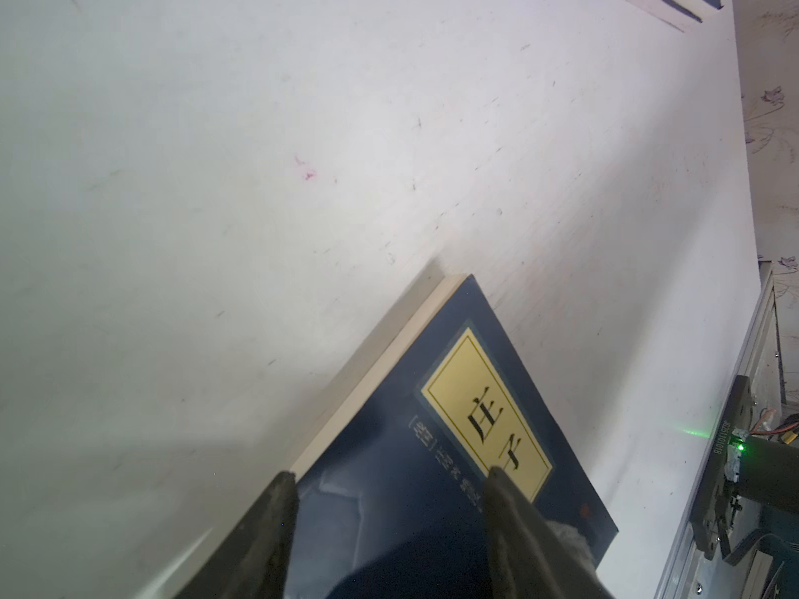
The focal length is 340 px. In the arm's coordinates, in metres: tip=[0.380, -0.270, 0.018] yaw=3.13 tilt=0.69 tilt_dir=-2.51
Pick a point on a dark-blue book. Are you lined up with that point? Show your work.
Dark-blue book: pixel (385, 430)
Where the gripper would land, going straight down: (371, 465)
Error right in the image ≈ 0.005 m
Error up in the image ≈ 0.009 m
Image right, in the arm's axes = (cos(yaw), sin(yaw)) = (cos(3.13), sin(3.13)) = (-1.000, 0.012)
Image up, in the arm's axes = (-sin(yaw), cos(yaw)) = (-0.012, -1.000)
Move = error right × image right + error up × image up = 0.005 × (-1.000, 0.012) + 0.009 × (-0.012, -1.000) = (-0.005, -0.009) m
Goal = tip + move = (0.380, -0.270) + (-0.005, -0.009) = (0.375, -0.279) m
Distance to move = √((-0.005)² + (-0.009)²) = 0.010 m
Lined up (within 0.02 m)? 0.010 < 0.02, so yes
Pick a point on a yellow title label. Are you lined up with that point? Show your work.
Yellow title label: pixel (485, 409)
Where the gripper would land, going straight down: (371, 465)
Error right in the image ≈ 0.051 m
Error up in the image ≈ 0.006 m
Image right, in the arm's axes = (cos(yaw), sin(yaw)) = (cos(3.13), sin(3.13)) = (-1.000, 0.012)
Image up, in the arm's axes = (-sin(yaw), cos(yaw)) = (-0.012, -1.000)
Move = error right × image right + error up × image up = 0.051 × (-1.000, 0.012) + 0.006 × (-0.012, -1.000) = (-0.051, -0.005) m
Goal = tip + move = (0.380, -0.270) + (-0.051, -0.005) = (0.329, -0.275) m
Distance to move = √((-0.051)² + (-0.005)²) = 0.051 m
Lined up (within 0.02 m)? 0.051 ≥ 0.02, so no
